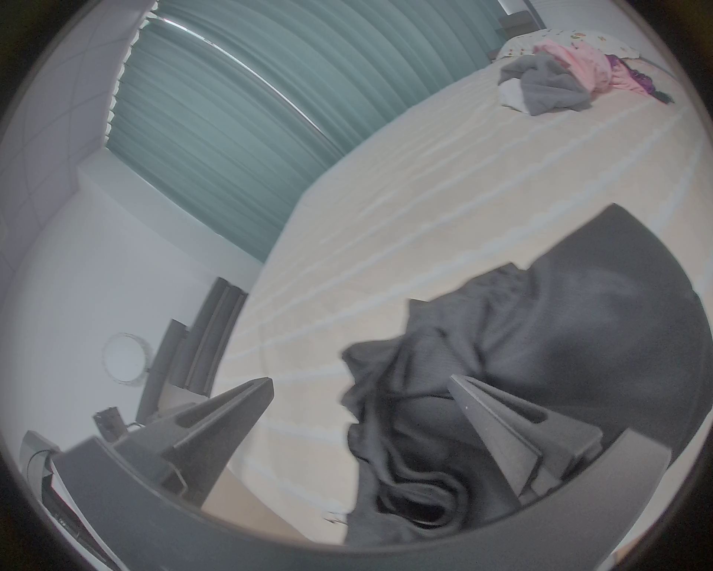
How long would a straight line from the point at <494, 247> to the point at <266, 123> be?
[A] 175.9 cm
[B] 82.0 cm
A

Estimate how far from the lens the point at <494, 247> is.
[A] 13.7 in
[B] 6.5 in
B

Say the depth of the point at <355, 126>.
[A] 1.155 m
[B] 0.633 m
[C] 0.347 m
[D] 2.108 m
A

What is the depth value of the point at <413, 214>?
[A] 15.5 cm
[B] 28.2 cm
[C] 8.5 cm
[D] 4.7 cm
B

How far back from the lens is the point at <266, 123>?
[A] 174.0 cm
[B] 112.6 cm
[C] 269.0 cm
B

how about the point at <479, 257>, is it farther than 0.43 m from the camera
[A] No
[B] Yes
A

